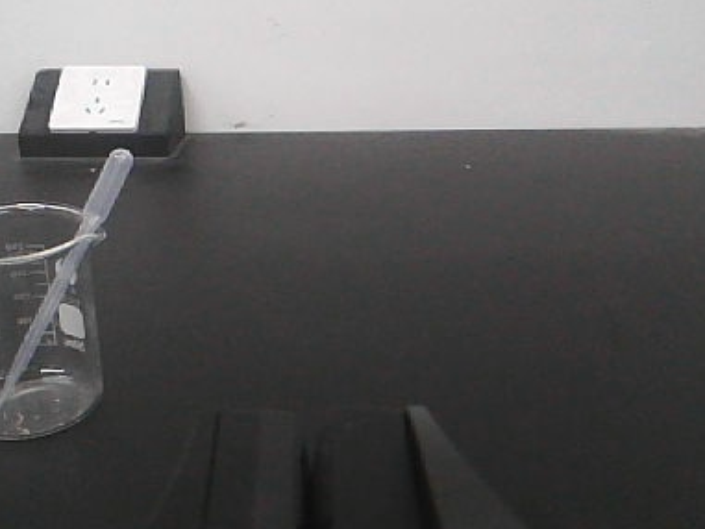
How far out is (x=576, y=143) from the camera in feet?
2.946

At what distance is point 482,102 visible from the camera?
37.42 inches

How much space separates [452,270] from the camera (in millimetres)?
620

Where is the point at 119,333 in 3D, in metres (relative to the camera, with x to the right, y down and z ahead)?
(-0.138, 0.041, 0.534)

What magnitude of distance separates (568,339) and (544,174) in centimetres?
30.7

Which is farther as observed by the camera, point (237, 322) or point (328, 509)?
point (237, 322)

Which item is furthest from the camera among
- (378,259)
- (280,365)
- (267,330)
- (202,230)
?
(202,230)

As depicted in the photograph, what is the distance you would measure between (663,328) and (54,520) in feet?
1.159

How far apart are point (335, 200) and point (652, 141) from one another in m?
0.344

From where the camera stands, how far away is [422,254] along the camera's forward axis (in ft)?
2.121

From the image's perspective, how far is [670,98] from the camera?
37.53 inches

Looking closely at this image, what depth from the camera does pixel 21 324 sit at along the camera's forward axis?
16.25 inches

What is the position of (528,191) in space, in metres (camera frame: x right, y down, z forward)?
(0.146, -0.061, 0.768)

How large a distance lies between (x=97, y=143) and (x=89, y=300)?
17.92 inches

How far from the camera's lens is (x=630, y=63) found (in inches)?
36.90

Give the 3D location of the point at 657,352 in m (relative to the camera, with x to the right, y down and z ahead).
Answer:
(0.168, 0.048, 0.517)

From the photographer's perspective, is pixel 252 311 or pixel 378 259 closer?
pixel 252 311

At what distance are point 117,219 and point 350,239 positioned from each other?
0.189m

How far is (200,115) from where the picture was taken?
951 mm

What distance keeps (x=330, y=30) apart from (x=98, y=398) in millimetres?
559

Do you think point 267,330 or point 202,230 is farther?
point 202,230

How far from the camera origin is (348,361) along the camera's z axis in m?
0.504

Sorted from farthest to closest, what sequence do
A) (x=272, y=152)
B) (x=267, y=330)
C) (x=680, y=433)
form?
(x=272, y=152) > (x=267, y=330) > (x=680, y=433)
